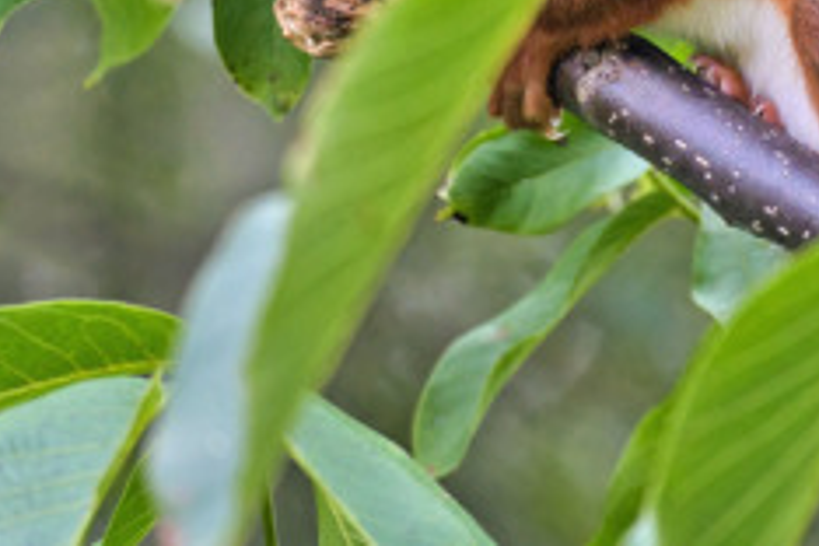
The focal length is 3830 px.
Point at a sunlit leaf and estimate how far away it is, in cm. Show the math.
Pixel: (516, 337)
Edges: (414, 446), (652, 194)
Size in the image = √((652 − 414)² + (446 − 194)²) = 347 px
Actual size ≈ 8.5 cm
Distance = focal length × actual size ÷ size in the image = 3830 × 8.5 ÷ 347 = 93.8 cm
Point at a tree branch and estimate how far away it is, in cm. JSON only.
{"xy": [705, 155], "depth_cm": 83.1}
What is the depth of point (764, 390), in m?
0.56
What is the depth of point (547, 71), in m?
0.94
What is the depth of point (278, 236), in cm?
50.9
